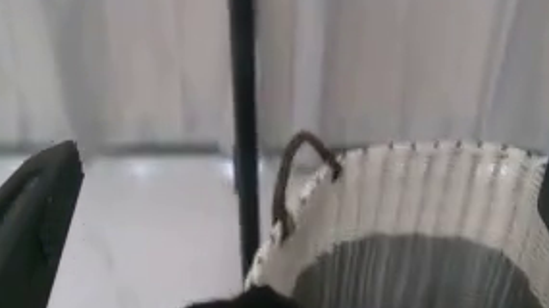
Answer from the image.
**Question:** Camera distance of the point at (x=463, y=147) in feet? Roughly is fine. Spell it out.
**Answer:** three feet

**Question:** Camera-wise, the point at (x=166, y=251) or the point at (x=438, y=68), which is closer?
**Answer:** the point at (x=166, y=251)

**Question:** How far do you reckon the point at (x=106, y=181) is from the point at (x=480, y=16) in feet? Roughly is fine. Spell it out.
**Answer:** three feet

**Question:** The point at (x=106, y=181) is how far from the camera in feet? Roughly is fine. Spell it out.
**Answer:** five feet

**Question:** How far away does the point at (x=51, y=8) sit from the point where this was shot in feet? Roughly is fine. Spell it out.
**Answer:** five feet

